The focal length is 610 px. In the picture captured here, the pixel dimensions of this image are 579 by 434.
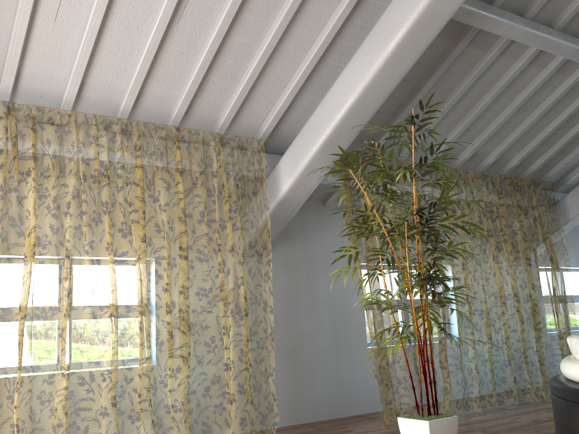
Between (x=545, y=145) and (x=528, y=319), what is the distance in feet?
15.7

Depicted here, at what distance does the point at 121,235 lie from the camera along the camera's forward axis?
10987mm

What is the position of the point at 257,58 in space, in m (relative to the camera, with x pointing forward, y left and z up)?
(4.64, 0.24, 1.22)

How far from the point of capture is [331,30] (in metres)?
4.62

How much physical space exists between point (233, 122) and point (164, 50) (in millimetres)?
1015

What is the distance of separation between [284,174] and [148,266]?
6283 mm

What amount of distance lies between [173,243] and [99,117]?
129 inches

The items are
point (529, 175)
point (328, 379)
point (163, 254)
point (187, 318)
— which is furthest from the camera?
point (187, 318)

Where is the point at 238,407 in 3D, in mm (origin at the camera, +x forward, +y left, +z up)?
(9468, 792, -2966)

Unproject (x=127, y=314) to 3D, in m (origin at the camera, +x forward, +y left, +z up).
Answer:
(10.76, 2.88, -1.72)

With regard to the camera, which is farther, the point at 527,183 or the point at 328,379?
the point at 527,183

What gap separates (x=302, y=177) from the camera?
17.1ft

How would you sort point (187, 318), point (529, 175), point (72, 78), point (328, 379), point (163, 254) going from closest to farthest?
point (72, 78)
point (328, 379)
point (529, 175)
point (163, 254)
point (187, 318)

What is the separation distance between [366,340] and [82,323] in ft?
20.2

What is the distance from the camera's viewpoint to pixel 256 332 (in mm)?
10239

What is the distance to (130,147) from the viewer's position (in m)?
10.8

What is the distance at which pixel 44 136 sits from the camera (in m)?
11.2

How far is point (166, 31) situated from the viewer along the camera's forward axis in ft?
13.9

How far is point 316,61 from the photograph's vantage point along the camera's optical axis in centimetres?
484

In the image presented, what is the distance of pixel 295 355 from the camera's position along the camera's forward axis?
20.1 ft

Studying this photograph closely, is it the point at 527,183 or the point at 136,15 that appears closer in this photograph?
the point at 136,15

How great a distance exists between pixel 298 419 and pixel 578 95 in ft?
14.8
